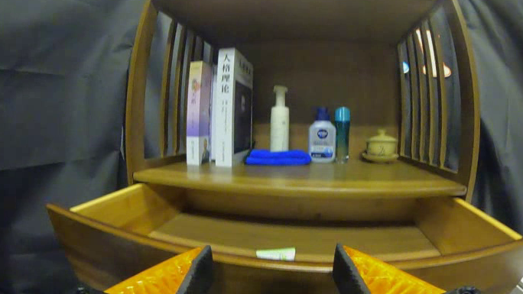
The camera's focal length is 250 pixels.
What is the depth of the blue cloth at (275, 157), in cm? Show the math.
Physical span ≈ 13.1 cm
Edge pixels: (247, 156), (310, 159)
Apparent span = √((310 − 247)² + (159 − 156)²) = 63 px
Distance = focal length × physical span / apparent span = 250 × 13.1 / 63 = 52.0 cm
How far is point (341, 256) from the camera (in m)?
0.131
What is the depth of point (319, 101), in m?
0.647
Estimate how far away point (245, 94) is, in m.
0.560
